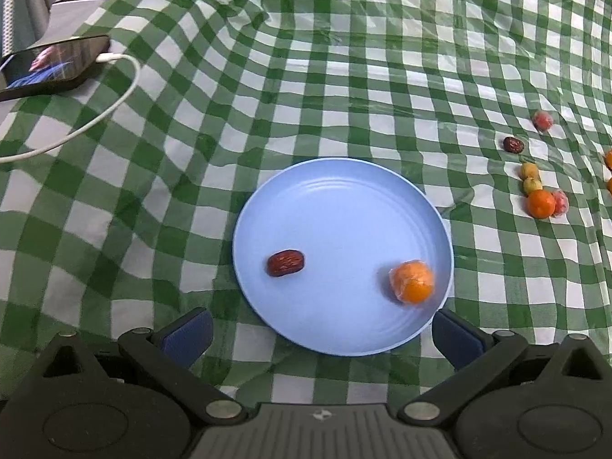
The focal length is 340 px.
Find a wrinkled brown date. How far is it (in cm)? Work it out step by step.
Pixel: (283, 263)
Endpoints: (266, 267), (304, 257)
Size in pixels = sqrt((304 - 266)^2 + (267 - 257)^2) = 39 px
Physical size: about 3.4 cm
Distance from the camera = focal length * physical size / size in pixels = 340 * 3.4 / 39 = 29.6 cm
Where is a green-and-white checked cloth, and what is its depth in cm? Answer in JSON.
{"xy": [401, 48], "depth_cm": 50.3}
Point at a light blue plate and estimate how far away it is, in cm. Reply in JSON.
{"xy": [356, 220], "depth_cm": 33.4}
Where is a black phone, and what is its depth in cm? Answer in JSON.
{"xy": [63, 58], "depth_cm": 20.7}
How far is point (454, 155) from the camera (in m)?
0.40
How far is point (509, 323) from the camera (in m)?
0.29
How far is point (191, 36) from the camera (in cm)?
35.0
